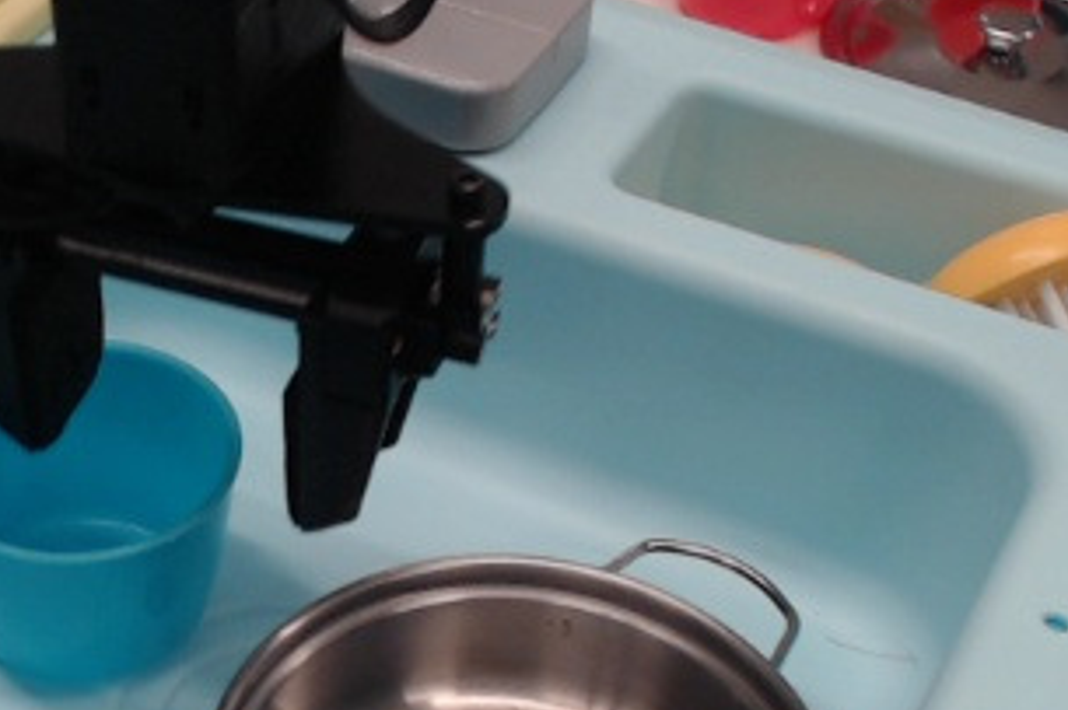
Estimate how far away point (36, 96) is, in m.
0.329
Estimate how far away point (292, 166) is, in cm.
31.4
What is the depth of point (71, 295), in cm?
36.5
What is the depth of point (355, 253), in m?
0.317
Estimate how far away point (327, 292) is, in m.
0.322
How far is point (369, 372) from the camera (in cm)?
32.0
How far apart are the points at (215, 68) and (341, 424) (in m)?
0.062
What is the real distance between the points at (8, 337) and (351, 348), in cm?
6.2
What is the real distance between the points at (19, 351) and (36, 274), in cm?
1.3
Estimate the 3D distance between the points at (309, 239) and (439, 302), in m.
0.025
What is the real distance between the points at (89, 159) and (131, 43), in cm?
2.4
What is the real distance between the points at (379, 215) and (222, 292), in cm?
3.6
